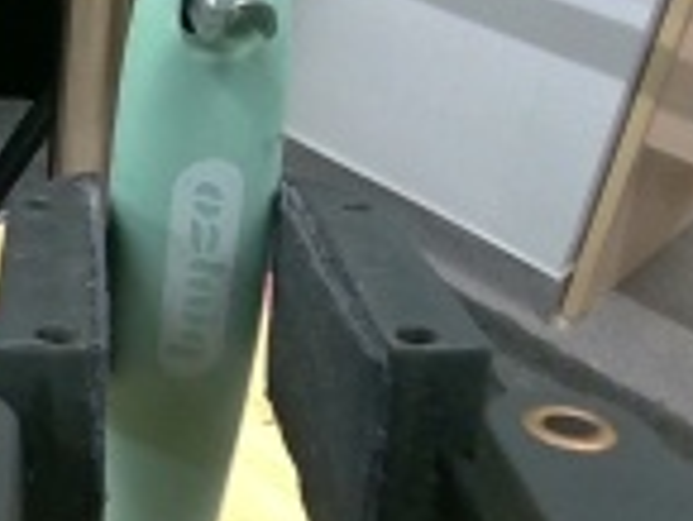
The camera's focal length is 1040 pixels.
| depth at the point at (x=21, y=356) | 0.071 m. |
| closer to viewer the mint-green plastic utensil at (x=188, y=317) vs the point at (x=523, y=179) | The mint-green plastic utensil at (x=188, y=317). |
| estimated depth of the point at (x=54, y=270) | 0.082 m. |
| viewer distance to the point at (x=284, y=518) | 0.547 m. |
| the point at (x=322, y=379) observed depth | 0.090 m. |
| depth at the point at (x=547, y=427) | 0.074 m. |
